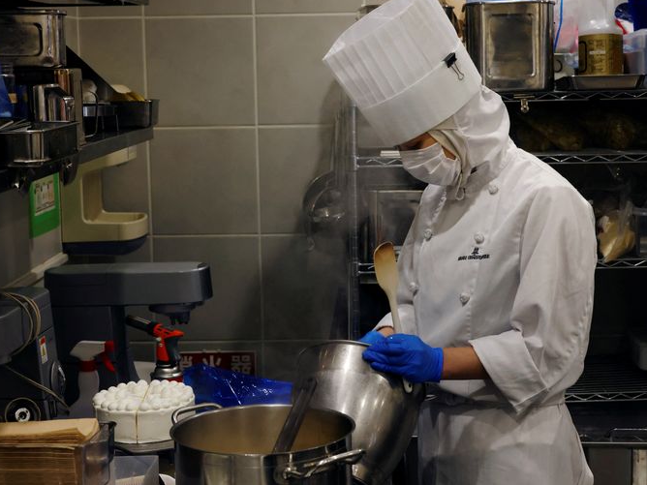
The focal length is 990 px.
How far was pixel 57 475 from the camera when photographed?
1.40 m

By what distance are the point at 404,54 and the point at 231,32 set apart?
1315 mm

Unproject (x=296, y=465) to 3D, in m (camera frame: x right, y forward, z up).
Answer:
(-0.03, 1.29, -0.29)

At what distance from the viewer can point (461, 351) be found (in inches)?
74.2

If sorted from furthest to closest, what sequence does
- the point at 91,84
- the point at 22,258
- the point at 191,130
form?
the point at 191,130
the point at 22,258
the point at 91,84

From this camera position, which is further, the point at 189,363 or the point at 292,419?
the point at 189,363

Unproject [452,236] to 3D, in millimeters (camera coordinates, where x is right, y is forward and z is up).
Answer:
(267, 2041, 12)

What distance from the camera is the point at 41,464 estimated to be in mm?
1407

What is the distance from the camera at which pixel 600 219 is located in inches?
112

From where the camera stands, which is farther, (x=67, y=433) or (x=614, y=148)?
(x=614, y=148)

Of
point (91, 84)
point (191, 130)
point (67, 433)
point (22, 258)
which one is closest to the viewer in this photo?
point (67, 433)

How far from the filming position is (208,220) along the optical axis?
3223 millimetres

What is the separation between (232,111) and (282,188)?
29 cm

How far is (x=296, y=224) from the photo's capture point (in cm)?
320

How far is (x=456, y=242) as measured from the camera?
2028mm

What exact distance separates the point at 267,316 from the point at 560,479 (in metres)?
1.42

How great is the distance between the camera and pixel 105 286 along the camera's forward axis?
7.63 ft

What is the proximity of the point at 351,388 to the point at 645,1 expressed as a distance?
1618 millimetres

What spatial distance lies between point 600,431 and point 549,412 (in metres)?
0.87

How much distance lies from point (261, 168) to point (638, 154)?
46.2 inches

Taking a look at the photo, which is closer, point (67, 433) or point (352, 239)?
point (67, 433)

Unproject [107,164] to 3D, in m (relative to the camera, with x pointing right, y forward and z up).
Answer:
(-0.60, 2.76, 0.22)

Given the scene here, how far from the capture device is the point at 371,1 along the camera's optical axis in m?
3.09
